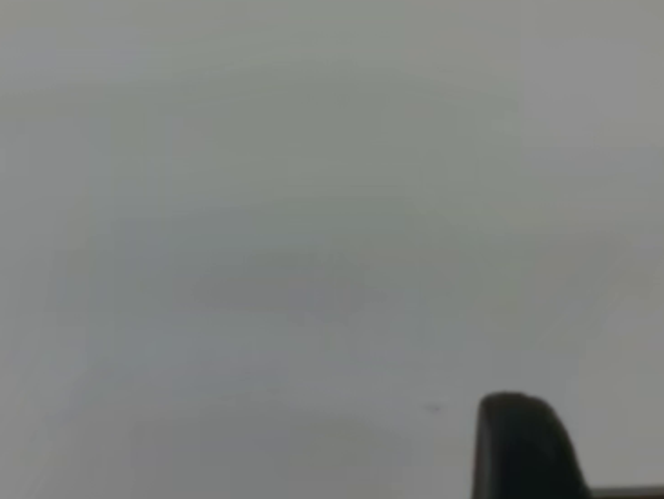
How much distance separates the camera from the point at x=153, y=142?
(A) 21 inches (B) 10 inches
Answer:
A
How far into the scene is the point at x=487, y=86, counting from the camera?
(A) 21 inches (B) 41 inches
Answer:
A
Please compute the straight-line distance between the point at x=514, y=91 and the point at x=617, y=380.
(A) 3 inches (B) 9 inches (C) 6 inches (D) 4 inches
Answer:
C
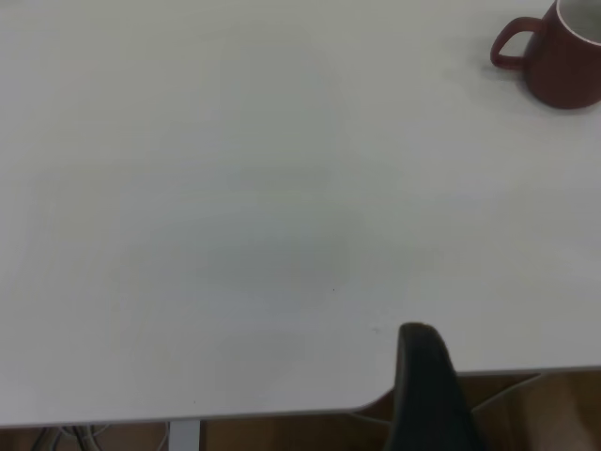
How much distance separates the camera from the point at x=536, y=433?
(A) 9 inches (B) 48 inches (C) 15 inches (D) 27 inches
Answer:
B
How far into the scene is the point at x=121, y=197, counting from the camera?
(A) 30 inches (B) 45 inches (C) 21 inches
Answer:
C
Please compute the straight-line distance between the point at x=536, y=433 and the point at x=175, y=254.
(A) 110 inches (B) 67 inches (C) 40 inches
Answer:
C
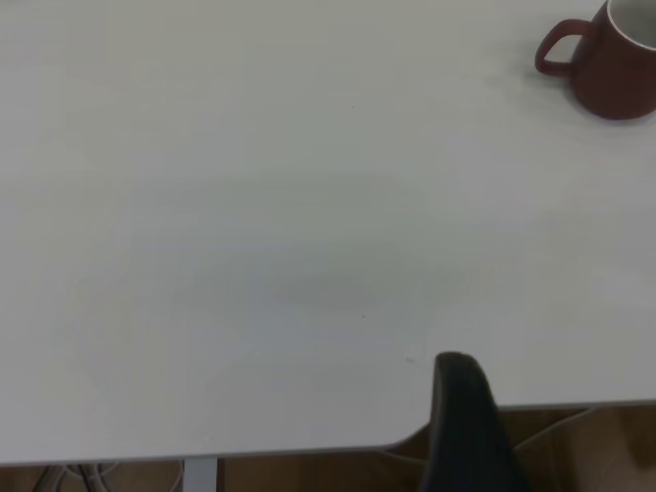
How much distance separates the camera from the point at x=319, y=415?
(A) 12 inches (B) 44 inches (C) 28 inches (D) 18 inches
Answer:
D
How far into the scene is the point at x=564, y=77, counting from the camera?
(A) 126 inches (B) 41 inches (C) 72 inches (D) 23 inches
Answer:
D
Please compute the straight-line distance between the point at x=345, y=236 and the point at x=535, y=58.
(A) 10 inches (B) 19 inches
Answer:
A
